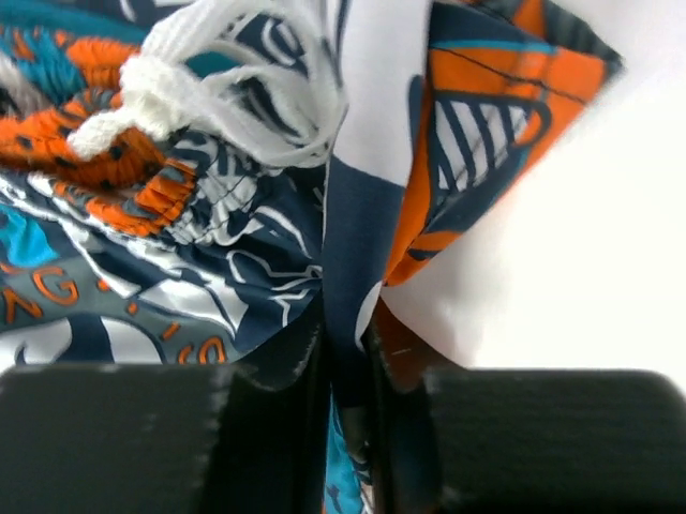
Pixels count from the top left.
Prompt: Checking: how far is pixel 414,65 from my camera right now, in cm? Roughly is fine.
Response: 10

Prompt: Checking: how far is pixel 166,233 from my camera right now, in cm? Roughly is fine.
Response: 14

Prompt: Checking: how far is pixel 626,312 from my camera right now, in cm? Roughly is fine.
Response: 15

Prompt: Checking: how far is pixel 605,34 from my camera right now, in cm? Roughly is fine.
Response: 12

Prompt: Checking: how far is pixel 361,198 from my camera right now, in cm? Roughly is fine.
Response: 10

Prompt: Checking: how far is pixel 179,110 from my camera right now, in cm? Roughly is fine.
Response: 12

